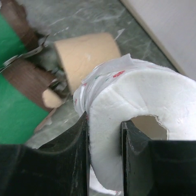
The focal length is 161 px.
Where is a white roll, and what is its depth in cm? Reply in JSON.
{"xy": [145, 102], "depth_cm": 11.5}
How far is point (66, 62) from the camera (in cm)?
27.2
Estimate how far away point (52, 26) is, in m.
0.361
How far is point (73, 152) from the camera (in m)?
0.073
